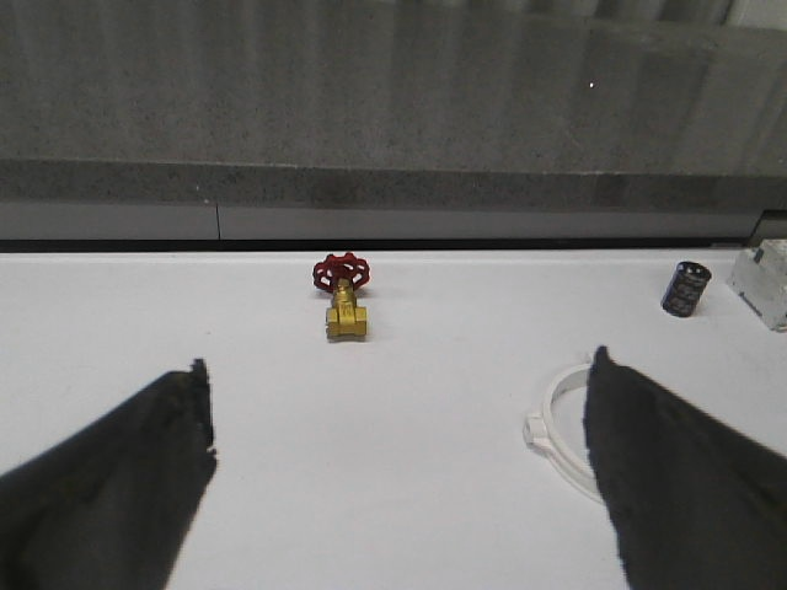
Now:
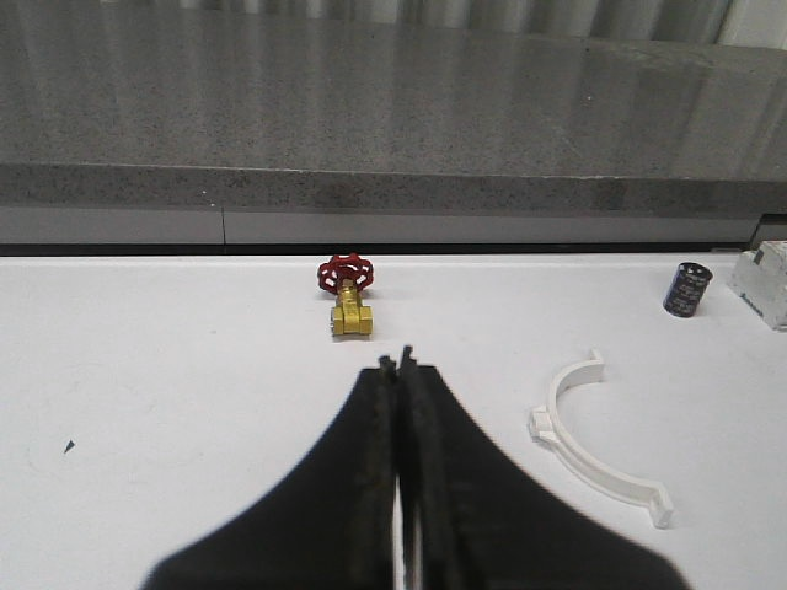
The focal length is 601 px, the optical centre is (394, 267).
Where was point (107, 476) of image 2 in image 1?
hidden
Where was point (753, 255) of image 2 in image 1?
[753, 253]
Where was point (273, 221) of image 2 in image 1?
[268, 217]
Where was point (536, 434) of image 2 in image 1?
[531, 440]
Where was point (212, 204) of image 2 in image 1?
[205, 200]
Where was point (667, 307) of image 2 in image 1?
[665, 307]
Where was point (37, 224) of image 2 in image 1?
[28, 219]
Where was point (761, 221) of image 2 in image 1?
[762, 217]
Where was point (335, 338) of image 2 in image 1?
[330, 339]
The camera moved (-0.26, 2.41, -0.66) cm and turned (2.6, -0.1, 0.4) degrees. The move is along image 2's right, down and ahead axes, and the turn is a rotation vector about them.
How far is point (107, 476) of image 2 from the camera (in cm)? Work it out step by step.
Match in image 1: hidden, so can't triangulate
Depth ≈ 38.6 cm
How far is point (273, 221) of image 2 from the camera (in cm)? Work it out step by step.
Match in image 1: (268, 217)
Lens distortion: small
Corrected for the turn = (268, 217) rotated by (-2.6, 0.1, -0.4) degrees = (269, 245)
Shift in y = 245 − 221 = 24 px
Pixels from centre = 245 − 267 = -22 px
Depth = (focal length × move down − pixels from centre × move ahead) ÷ shift = (601 × 2.41 − (-22) × (-0.66)) ÷ 24 = (1448.41 − 14.52) ÷ 24 = 1433.89 ÷ 24 = 59.7 cm
